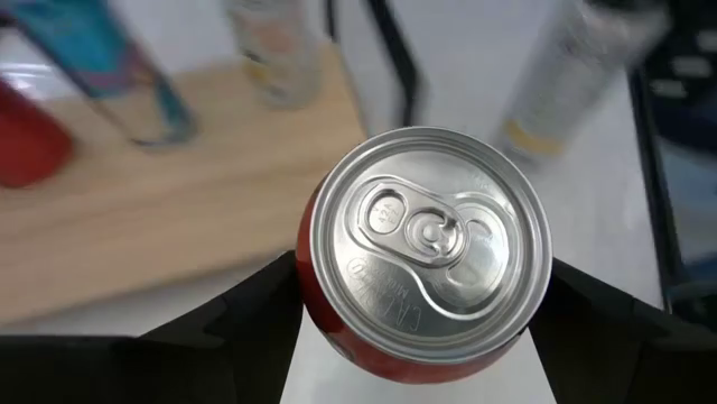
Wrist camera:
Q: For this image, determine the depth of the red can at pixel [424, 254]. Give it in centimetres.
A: 8.2 centimetres.
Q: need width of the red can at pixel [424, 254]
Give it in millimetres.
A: 55 millimetres.
